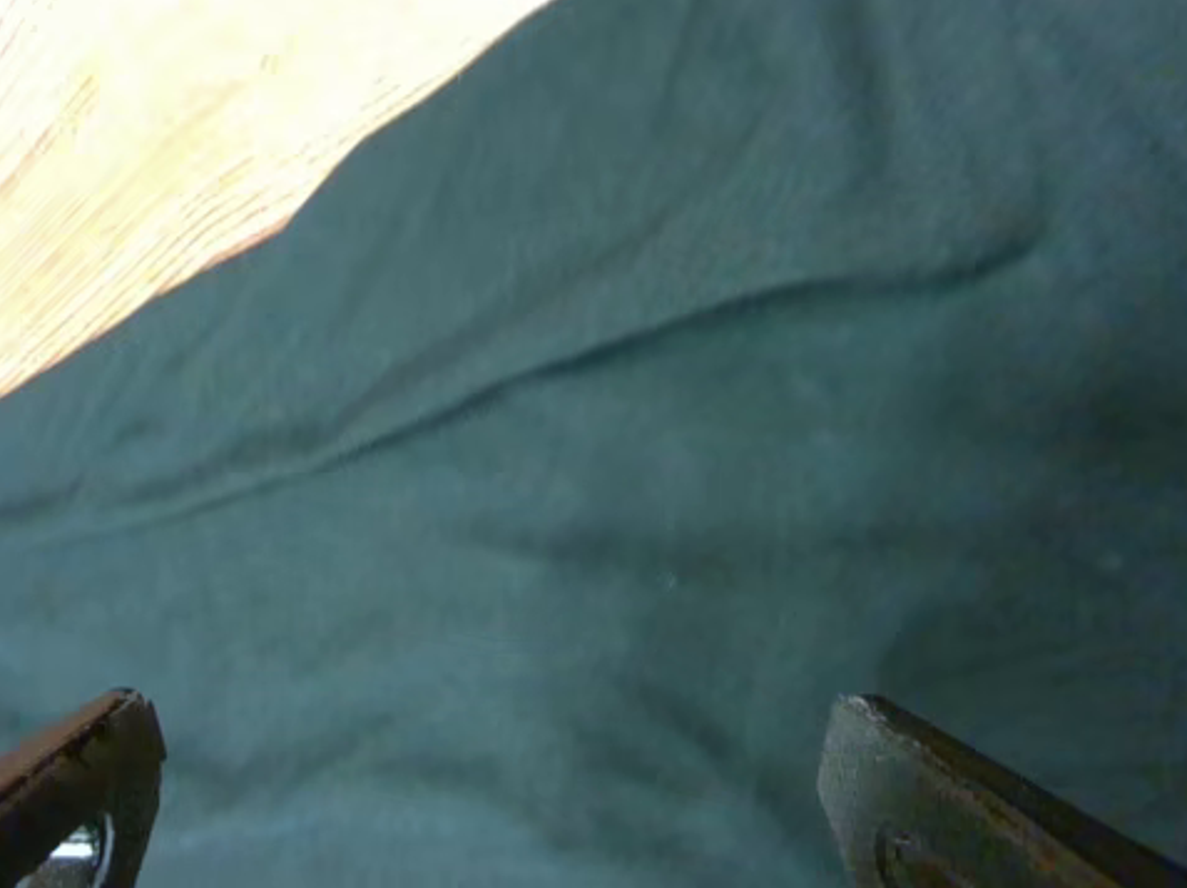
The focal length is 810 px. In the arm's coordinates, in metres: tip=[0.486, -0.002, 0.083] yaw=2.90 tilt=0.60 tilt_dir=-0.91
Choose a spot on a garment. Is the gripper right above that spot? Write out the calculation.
Garment: pixel (722, 404)
Where the gripper would land: (690, 578)
Offset right in the picture ≈ 0.005 m
Offset up in the picture ≈ 0.037 m
Picture right, in the arm's axes = (cos(yaw), sin(yaw)) = (cos(2.90), sin(2.90)) = (-0.971, 0.239)
Picture up, in the arm's axes = (-sin(yaw), cos(yaw)) = (-0.239, -0.971)
Move = offset right × picture right + offset up × picture up = 0.005 × (-0.971, 0.239) + 0.037 × (-0.239, -0.971) = (-0.014, -0.035) m
Target = tip + move = (0.486, -0.002) + (-0.014, -0.035) = (0.472, -0.037) m
Distance to move = √((-0.014)² + (-0.035)²) = 0.038 m
Lined up (within 0.02 m)? 0.038 ≥ 0.02, so no
